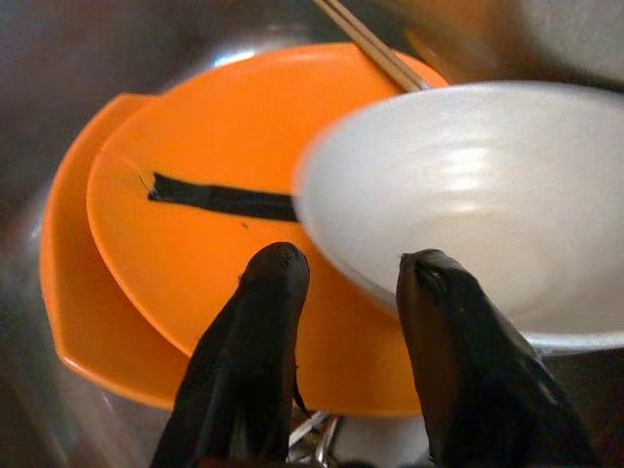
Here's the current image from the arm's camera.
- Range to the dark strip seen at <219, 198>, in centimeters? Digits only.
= 20.8
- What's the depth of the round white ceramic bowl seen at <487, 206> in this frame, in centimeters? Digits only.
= 18.1
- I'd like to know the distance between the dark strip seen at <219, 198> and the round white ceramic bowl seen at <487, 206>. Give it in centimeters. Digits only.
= 13.3
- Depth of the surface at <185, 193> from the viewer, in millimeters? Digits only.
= 207
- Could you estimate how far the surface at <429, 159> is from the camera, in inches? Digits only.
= 7.4
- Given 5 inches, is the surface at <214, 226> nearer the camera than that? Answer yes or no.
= No.
